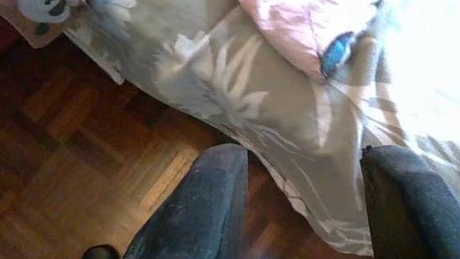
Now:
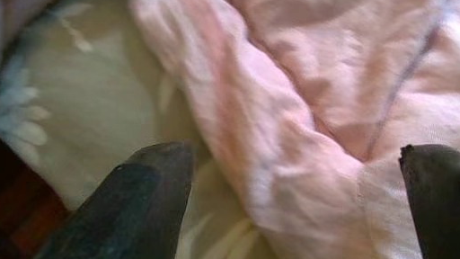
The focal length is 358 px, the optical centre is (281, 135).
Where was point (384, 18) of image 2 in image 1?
out of view
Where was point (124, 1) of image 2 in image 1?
out of view
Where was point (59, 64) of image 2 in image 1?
out of view
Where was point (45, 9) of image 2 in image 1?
out of view
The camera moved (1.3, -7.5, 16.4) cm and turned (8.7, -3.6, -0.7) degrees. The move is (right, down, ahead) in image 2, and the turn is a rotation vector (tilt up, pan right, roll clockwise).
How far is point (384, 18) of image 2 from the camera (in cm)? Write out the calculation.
In image 1: out of view, so can't triangulate
Depth ≈ 14.3 cm
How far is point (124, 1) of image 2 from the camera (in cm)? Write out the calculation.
In image 1: out of view, so can't triangulate
Depth ≈ 17.8 cm
